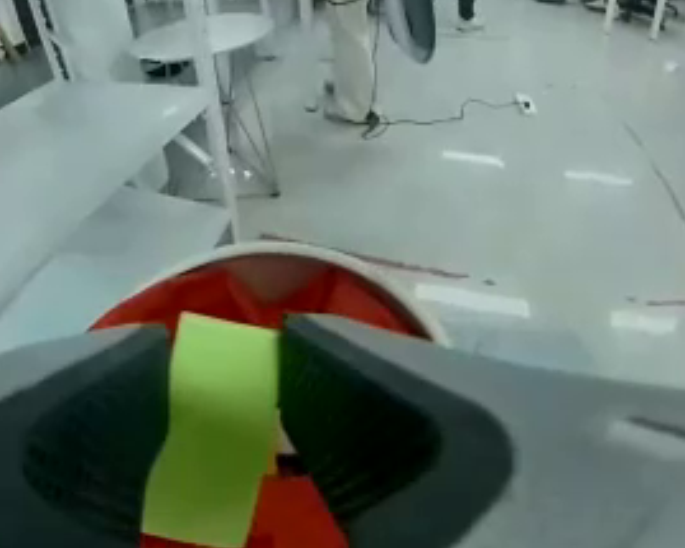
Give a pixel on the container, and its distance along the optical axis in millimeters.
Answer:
(352, 296), 215 millimeters

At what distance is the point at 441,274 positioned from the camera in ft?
4.305

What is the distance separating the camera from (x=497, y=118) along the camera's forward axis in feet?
6.216

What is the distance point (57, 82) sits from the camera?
85.6 centimetres

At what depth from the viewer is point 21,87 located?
1651mm

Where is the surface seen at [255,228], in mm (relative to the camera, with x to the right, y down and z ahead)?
(-311, -160, 1393)

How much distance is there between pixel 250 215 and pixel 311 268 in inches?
49.68

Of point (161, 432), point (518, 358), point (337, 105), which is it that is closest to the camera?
point (161, 432)

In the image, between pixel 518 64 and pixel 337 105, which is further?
pixel 518 64

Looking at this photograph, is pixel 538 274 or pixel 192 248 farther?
pixel 538 274

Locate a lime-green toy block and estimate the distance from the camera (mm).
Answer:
(210, 432), 119 mm

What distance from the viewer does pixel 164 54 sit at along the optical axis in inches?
34.36

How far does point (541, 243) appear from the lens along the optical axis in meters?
1.393

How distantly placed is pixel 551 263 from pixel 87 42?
1694 millimetres

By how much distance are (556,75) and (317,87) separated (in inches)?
61.81

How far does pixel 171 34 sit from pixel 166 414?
1287 mm

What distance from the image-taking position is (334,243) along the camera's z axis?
137.1cm

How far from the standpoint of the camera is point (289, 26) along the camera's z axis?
8.571 ft

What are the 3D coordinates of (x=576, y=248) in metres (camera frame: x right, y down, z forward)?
(0.831, -0.045, 1.375)
